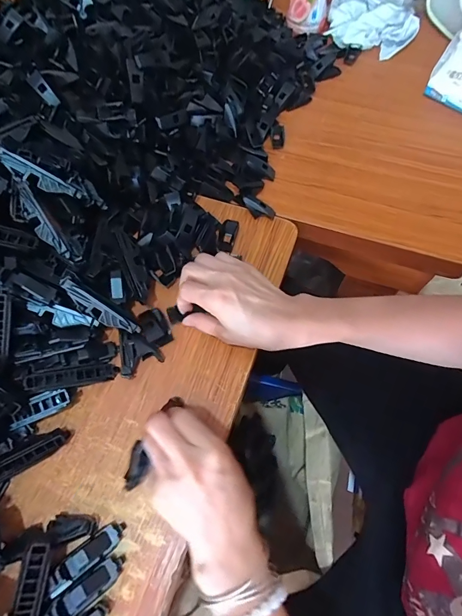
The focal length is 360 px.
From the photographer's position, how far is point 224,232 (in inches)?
16.21

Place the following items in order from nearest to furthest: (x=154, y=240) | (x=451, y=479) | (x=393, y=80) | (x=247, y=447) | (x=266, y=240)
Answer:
(x=451, y=479) → (x=154, y=240) → (x=266, y=240) → (x=393, y=80) → (x=247, y=447)

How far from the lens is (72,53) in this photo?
395 mm

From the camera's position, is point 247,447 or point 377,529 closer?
point 377,529

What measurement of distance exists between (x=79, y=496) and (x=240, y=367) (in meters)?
0.18

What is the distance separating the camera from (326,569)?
0.44 meters

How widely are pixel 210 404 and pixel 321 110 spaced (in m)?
0.43

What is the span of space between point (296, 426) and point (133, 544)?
0.41 metres

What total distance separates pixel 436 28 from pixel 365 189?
1.182 feet

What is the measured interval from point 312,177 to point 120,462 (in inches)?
15.17

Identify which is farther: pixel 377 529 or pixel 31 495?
pixel 377 529

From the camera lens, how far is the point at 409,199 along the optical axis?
1.418 feet

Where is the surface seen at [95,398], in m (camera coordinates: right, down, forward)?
(-0.130, 0.087, 0.342)

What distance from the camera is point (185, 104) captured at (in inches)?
16.84

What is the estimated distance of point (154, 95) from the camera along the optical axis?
1.339 ft

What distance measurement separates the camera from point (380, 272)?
0.49 metres

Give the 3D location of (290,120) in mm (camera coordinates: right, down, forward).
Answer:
(81, -255, 485)

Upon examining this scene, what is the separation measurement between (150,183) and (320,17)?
401 millimetres

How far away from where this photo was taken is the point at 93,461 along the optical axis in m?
0.32

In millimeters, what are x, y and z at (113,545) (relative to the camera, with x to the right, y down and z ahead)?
(-94, 190, 285)

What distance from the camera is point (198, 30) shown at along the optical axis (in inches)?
17.57

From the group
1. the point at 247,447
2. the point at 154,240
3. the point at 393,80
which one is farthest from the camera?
the point at 247,447

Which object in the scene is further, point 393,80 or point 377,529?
point 393,80
